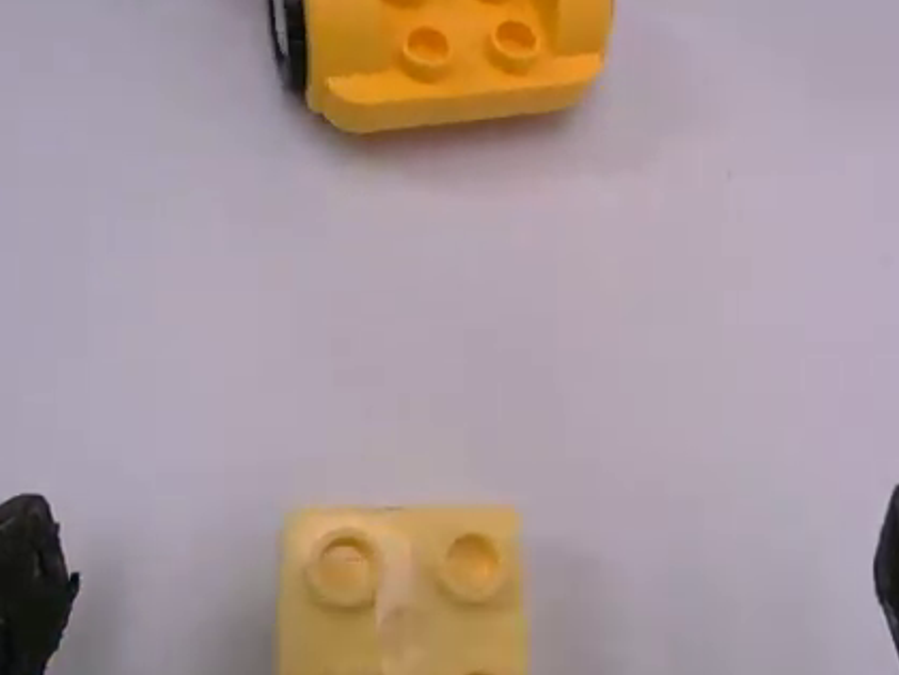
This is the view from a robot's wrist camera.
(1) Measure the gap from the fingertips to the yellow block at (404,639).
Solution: ~21 mm.
